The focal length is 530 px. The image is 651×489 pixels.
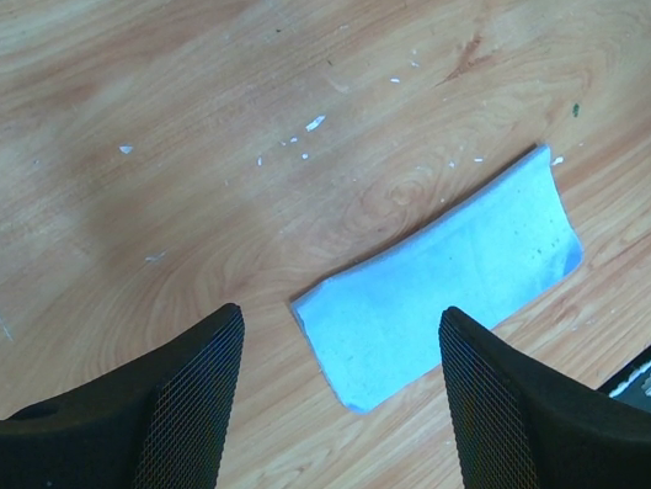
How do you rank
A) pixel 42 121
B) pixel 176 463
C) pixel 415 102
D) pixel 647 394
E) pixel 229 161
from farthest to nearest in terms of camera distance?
pixel 647 394 > pixel 415 102 > pixel 229 161 > pixel 42 121 > pixel 176 463

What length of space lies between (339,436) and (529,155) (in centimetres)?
15.7

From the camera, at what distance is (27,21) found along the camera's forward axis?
0.169 meters

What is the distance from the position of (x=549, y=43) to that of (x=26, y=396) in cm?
26.0

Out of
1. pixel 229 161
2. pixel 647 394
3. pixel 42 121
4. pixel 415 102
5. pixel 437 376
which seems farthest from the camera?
pixel 647 394

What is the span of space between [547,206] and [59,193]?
0.212 metres

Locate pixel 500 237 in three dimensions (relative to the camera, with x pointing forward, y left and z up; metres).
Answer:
(0.249, -0.083, 0.003)

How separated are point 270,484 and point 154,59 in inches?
7.16

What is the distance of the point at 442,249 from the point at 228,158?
9.9 cm

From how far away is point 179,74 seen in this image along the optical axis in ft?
0.615

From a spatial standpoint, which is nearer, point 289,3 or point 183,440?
point 183,440

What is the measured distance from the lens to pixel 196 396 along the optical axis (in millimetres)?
101

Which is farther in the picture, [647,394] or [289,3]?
[647,394]

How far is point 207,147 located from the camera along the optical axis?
19.6 cm

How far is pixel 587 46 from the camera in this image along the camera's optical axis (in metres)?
0.246

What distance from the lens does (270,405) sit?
8.98 inches

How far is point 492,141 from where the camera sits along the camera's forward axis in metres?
0.239

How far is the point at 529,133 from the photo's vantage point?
246 millimetres

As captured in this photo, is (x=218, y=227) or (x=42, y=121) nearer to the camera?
(x=42, y=121)

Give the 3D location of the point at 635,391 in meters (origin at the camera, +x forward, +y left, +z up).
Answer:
(0.314, -0.188, -0.089)

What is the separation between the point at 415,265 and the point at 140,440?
0.169 metres

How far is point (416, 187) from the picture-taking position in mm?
230

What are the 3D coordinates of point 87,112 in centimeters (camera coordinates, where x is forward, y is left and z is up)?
(18.0, 8.0, 4.4)
